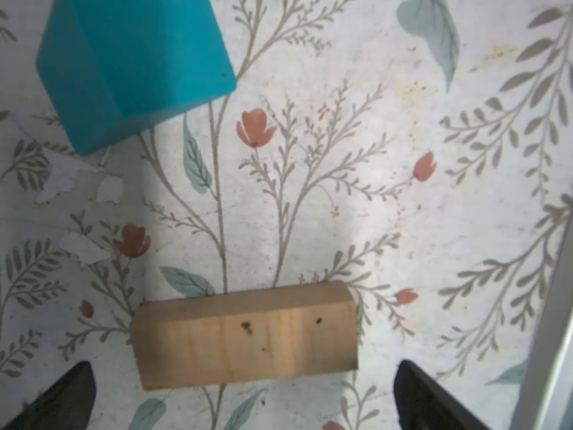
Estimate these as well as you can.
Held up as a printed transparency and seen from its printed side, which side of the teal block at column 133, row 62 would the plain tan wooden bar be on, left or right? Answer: right
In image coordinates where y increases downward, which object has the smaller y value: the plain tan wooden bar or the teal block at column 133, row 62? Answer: the teal block
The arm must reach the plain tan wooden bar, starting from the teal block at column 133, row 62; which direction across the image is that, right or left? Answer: right
